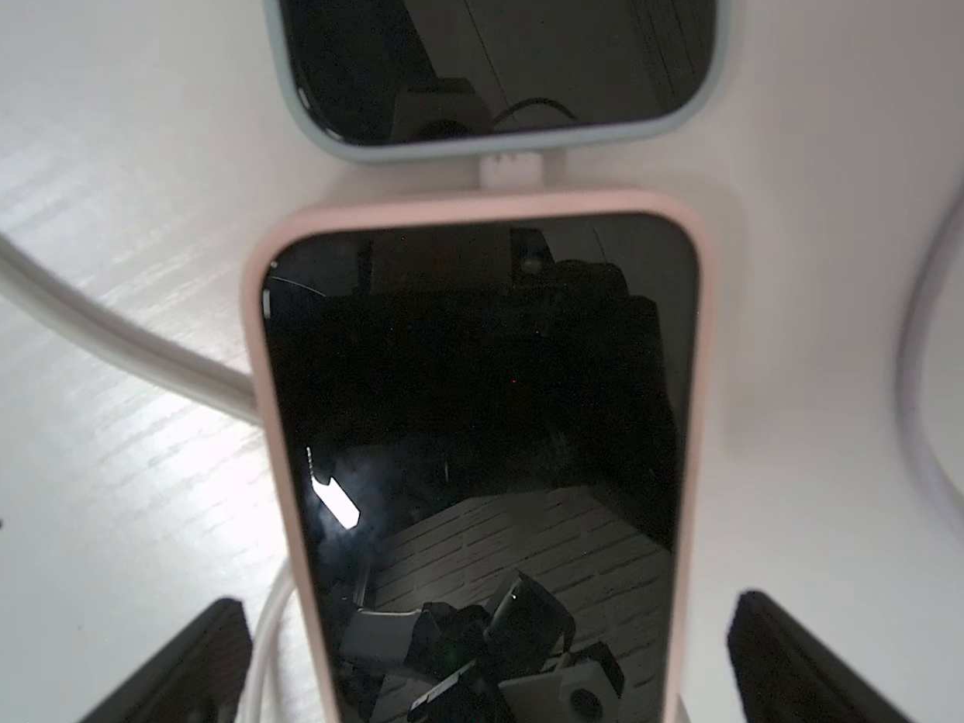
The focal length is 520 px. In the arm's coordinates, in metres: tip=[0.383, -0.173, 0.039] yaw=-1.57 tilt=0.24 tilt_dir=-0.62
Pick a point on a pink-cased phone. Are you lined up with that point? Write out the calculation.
Pink-cased phone: pixel (509, 206)
Spot straight below the gripper: (489, 566)
Gap right in the picture ≈ 0.005 m
Gap up in the picture ≈ 0.067 m
Picture right, in the arm's axes = (cos(yaw), sin(yaw)) = (cos(-1.57), sin(-1.57)) = (0.001, -1.000)
Picture up, in the arm's axes = (-sin(yaw), cos(yaw)) = (1.000, 0.001)
Move = gap right × picture right + gap up × picture up = 0.005 × (0.001, -1.000) + 0.067 × (1.000, 0.001) = (0.067, -0.005) m
Target = tip + move = (0.383, -0.173) + (0.067, -0.005) = (0.450, -0.178) m
Length of the move = √(0.067² + (-0.005)²) = 0.067 m
Lined up (within 0.02 m)? 0.067 ≥ 0.02, so no
